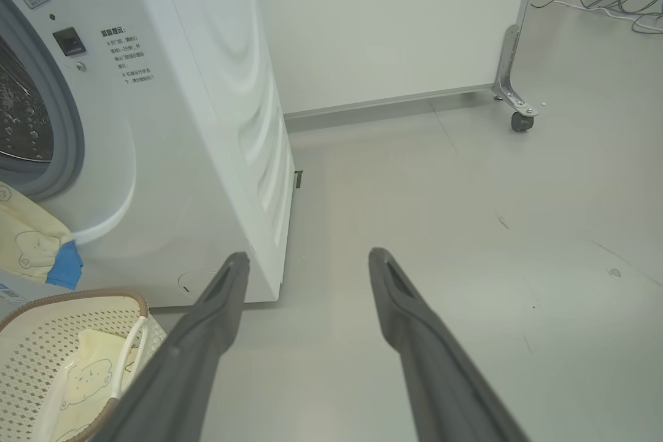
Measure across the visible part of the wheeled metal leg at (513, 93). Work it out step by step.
Actual size ~ 24.6 cm
Edges: (503, 45), (521, 131)
Apparent size = sqrt((521 - 503)**2 + (131 - 45)**2) = 88 px
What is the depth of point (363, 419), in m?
0.417
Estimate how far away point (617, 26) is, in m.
1.233
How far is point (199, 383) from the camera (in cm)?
6.7
